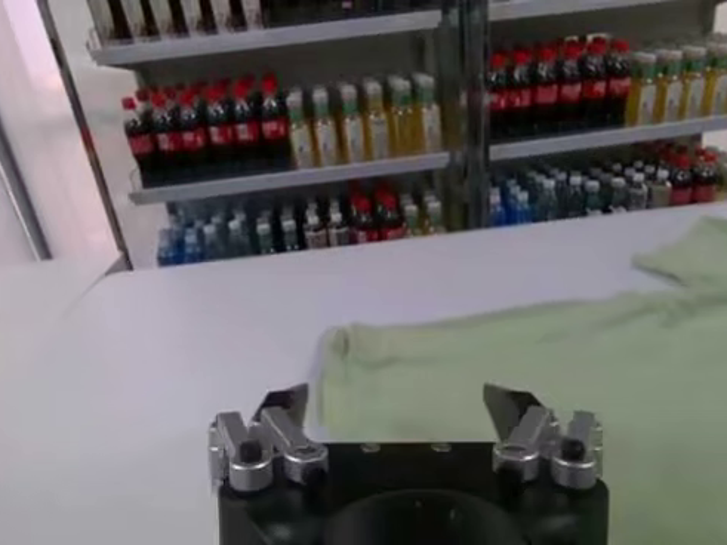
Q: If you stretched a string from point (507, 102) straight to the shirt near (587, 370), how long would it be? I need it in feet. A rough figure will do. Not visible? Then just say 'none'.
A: 4
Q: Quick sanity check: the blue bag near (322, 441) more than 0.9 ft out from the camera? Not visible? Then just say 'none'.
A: none
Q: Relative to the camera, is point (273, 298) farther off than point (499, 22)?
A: No
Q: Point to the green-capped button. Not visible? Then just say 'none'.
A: none
